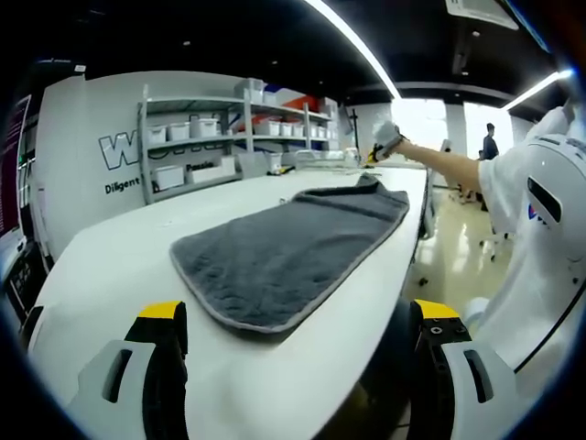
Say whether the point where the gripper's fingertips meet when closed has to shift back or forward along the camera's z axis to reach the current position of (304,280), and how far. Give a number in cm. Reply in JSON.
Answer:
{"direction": "forward", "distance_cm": 8.9}

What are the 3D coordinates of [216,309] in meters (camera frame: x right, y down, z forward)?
(-0.080, 0.090, 0.167)

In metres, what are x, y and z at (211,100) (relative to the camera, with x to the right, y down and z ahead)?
(-1.129, -1.561, 2.032)

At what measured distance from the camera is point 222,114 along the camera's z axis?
2.76m

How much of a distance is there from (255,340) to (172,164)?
114.84 inches

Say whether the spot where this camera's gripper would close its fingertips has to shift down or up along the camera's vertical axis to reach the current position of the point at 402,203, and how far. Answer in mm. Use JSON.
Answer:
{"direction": "up", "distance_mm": 92}

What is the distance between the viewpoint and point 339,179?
3.368 ft

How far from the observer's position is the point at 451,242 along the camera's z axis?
66.57 inches

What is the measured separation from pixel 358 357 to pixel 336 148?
5.35 m

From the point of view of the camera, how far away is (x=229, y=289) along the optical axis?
0.20 meters

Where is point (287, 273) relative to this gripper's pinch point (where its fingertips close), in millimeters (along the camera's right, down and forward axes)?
(-8, 16, 106)

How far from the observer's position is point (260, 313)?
165 millimetres

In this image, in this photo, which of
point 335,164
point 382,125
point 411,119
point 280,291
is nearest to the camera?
point 280,291

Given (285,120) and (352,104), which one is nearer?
(285,120)

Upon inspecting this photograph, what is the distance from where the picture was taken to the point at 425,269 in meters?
1.37

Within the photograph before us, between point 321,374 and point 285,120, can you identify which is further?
point 285,120

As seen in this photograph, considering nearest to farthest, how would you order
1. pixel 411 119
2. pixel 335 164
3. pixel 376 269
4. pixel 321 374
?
pixel 321 374 < pixel 376 269 < pixel 335 164 < pixel 411 119

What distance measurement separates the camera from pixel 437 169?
0.41 metres

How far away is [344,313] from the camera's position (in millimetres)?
169

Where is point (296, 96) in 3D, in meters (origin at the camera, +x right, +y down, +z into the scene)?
(-0.014, -3.028, 4.142)

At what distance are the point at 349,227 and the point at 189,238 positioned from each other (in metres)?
0.32

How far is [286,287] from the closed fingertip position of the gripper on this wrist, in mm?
83

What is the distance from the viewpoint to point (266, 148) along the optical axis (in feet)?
12.22

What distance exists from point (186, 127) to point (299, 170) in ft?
5.41

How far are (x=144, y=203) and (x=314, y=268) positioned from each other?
276.1 centimetres

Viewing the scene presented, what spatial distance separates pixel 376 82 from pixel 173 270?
5777 millimetres

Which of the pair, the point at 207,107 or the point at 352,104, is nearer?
the point at 207,107
